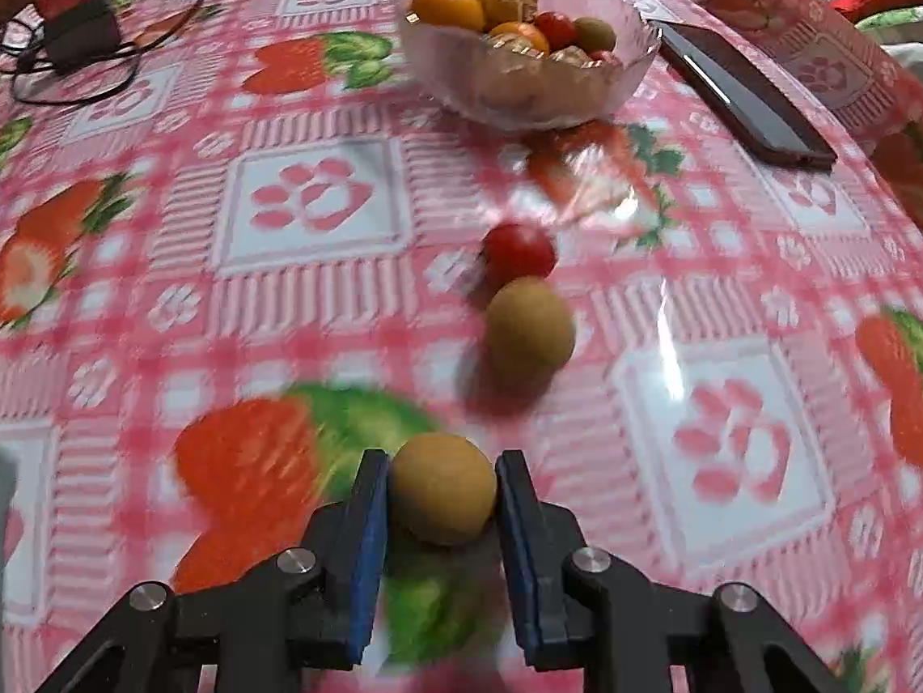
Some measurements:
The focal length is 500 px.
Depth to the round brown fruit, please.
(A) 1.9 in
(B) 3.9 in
B
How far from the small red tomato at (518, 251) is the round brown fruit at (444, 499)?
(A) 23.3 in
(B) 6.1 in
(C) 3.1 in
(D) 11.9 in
C
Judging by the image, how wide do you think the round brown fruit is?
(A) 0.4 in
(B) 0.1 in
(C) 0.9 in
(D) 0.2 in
C
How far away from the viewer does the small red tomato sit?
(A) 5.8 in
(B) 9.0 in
A
